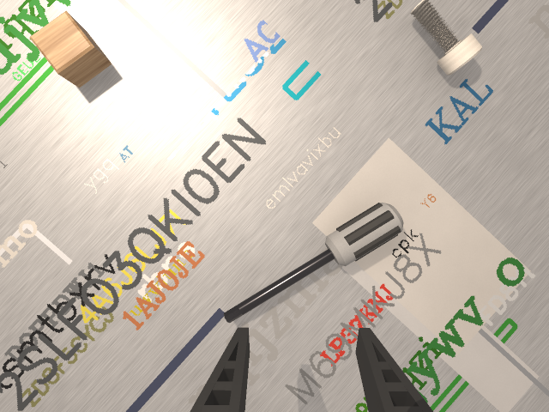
The picture puts the bolt at x=445, y=38 at a depth of 203 mm.
The depth at the point at x=393, y=139 is 218 mm.
Measured from the camera, the point at x=416, y=359 is 219 mm away.
Of the two, the block at x=70, y=50 and the point at x=349, y=377, the farther is the point at x=349, y=377.
The range from the camera to the screwdriver at x=340, y=249 is 194 mm.
A straight line from the screwdriver at x=340, y=249 to the block at x=70, y=50 would be 185 mm long.
The depth at the point at x=17, y=343 is 207 mm.
